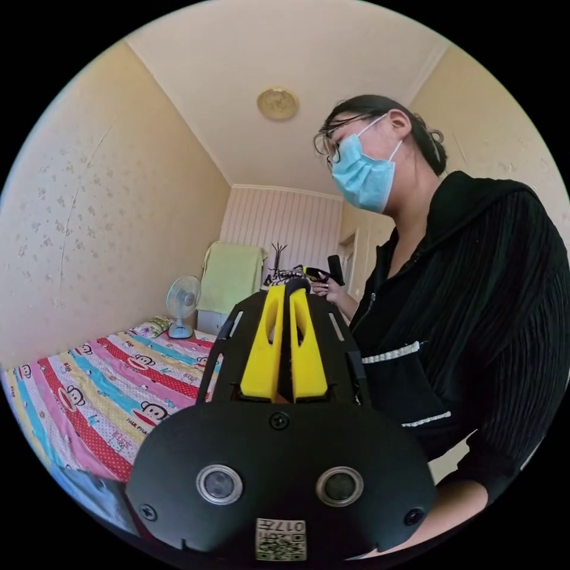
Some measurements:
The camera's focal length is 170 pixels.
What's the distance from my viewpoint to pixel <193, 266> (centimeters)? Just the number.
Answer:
235.3
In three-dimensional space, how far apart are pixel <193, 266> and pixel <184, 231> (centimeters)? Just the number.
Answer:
61.0
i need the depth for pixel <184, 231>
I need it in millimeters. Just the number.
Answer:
1924
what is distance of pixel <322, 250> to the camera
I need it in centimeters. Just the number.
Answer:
305.4
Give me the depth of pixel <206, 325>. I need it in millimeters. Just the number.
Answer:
2555
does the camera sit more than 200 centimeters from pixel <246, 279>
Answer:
Yes.
